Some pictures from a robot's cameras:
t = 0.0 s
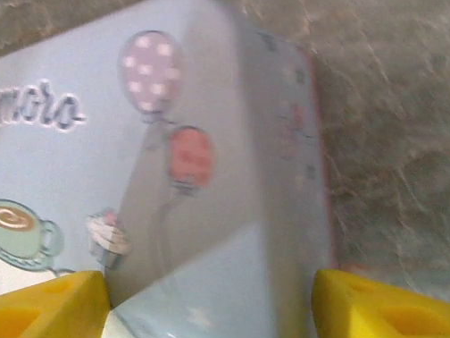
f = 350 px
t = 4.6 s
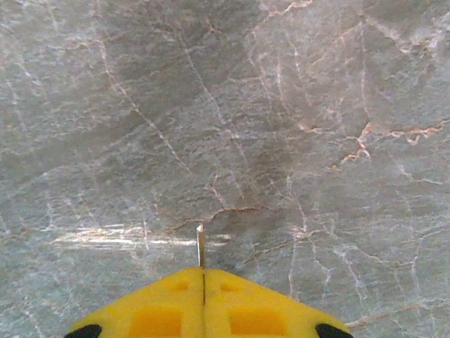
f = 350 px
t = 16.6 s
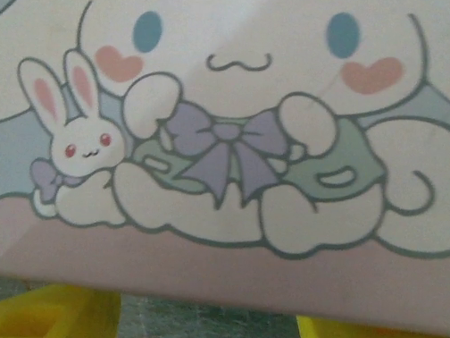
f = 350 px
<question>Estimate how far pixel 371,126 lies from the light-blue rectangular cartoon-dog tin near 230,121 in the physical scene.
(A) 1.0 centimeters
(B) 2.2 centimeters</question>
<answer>B</answer>
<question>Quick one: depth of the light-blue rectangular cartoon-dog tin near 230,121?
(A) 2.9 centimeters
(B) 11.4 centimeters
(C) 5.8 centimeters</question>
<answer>C</answer>
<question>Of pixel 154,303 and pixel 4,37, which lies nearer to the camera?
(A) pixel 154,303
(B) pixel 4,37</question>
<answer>B</answer>
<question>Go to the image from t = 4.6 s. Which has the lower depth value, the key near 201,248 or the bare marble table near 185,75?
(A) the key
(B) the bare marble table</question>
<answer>B</answer>
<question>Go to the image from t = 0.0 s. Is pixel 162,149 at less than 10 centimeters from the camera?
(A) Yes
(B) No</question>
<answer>A</answer>
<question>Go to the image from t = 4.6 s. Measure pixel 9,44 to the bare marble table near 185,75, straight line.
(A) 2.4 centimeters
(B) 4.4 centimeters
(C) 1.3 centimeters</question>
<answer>B</answer>
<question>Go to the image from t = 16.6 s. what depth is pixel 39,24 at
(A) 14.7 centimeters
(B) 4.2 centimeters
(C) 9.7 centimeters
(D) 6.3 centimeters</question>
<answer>D</answer>
